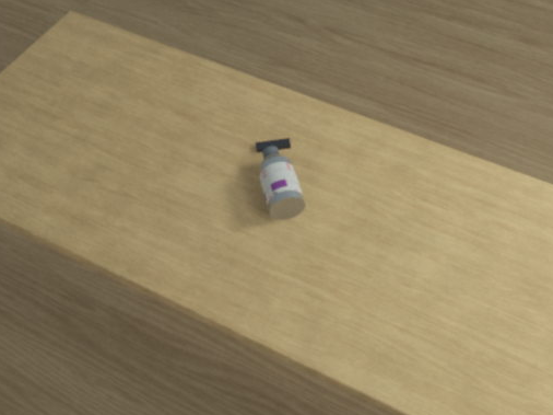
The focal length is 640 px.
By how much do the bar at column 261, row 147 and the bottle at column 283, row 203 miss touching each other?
around 3.0 centimeters

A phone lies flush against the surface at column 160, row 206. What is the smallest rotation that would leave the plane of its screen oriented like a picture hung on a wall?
around 90°

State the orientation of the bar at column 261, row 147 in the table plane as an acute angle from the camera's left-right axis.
around 7°

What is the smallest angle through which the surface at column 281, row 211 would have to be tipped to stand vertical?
around 0°

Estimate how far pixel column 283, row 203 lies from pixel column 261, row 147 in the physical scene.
around 17.4 centimeters

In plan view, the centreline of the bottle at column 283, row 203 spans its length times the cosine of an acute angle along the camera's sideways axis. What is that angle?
around 77°

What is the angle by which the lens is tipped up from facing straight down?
around 36°

